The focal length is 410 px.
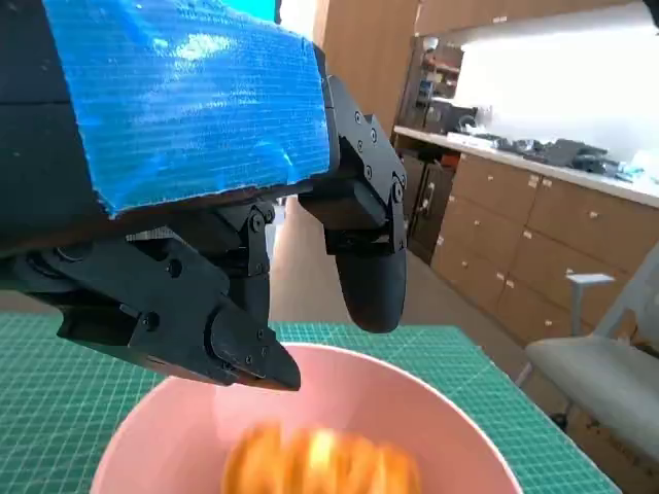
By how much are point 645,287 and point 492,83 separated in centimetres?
200.3

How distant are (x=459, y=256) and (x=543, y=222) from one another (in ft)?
1.79

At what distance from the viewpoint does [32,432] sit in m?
0.28

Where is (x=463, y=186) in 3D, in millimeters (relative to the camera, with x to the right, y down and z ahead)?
(776, -360, 2308)

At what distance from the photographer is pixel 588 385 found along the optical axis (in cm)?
100.4

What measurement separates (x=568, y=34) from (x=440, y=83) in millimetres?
940

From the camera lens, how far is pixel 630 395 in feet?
3.22

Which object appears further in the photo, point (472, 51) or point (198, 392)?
point (472, 51)

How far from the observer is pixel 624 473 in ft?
3.83

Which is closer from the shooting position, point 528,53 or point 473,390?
point 473,390

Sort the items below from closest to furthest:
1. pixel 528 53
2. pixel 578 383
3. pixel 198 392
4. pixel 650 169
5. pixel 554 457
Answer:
pixel 198 392 → pixel 554 457 → pixel 578 383 → pixel 650 169 → pixel 528 53

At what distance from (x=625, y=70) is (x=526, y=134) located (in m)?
0.58

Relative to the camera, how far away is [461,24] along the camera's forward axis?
2593 mm

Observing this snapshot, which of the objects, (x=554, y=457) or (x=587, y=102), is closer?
(x=554, y=457)

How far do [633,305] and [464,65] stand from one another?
2.36 meters

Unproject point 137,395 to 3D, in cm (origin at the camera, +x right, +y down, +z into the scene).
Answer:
(-15.7, 12.1, 33.1)

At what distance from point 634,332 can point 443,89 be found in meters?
2.28

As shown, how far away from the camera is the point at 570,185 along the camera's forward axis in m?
1.72

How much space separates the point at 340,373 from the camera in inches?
10.62

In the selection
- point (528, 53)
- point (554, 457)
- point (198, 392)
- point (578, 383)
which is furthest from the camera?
point (528, 53)

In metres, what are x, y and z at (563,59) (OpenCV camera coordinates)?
(1.309, -1.059, 2.221)

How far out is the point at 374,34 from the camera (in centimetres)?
256.2

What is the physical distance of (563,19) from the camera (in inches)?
80.02
